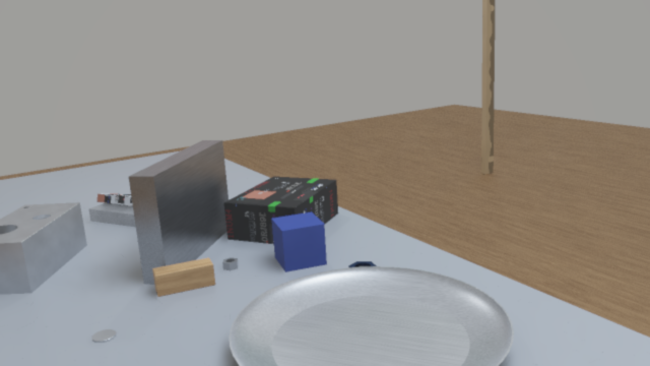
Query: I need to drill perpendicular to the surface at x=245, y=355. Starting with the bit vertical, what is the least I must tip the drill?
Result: 27 degrees.
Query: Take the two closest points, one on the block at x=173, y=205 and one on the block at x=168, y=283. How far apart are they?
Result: 0.005 m.
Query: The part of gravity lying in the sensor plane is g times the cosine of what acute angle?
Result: 15 degrees.
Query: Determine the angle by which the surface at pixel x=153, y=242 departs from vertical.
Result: 0 degrees.
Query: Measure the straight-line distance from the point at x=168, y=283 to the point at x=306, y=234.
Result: 0.152 m.
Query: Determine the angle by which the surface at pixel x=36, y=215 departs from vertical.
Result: 86 degrees.
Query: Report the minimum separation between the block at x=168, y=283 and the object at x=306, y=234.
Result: 0.076 m.
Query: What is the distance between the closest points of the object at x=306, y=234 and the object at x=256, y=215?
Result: 0.021 m.
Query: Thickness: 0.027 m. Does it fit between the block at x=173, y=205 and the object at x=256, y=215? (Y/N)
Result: N.
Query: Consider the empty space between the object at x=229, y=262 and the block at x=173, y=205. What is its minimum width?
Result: 0.042 m.
